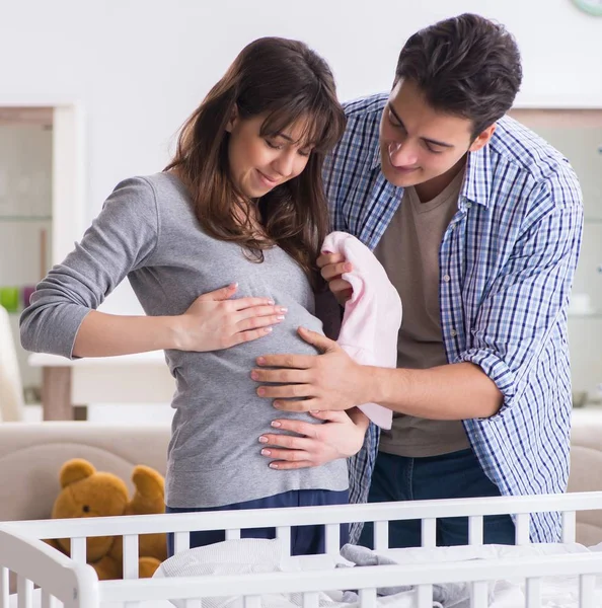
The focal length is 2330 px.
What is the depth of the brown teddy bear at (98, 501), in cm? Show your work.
Opposite edges: (106, 472), (106, 580)
Real size ≈ 18.8 cm
Size in the image = 580 − 472 = 108 px
Distance from the camera = focal length × real size ÷ size in the image = 2330 × 18.8 ÷ 108 = 405.6 cm
